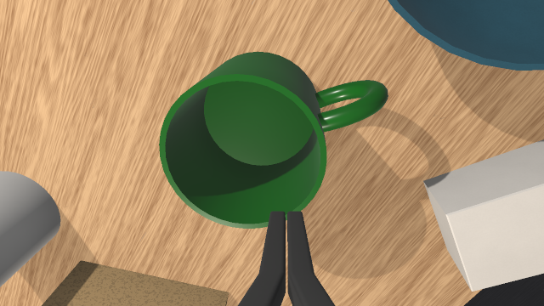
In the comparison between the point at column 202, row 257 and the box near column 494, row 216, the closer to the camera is the box near column 494, row 216.
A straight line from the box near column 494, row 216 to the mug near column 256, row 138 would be 155mm long.
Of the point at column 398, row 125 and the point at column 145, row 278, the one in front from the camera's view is the point at column 398, row 125.
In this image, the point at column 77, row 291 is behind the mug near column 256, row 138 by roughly 37mm.
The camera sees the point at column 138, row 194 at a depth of 269mm.
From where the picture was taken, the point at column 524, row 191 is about 193mm away.
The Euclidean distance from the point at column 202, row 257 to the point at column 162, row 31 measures 183mm.
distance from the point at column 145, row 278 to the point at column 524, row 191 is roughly 289mm
